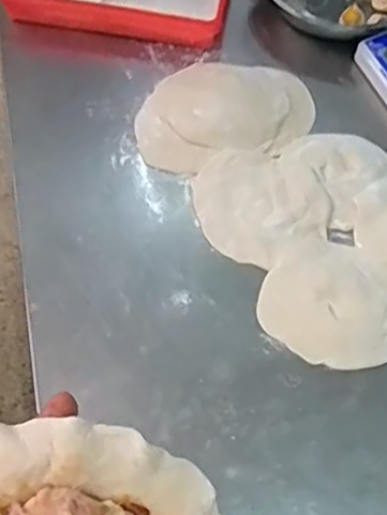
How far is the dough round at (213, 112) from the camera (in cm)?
76.6
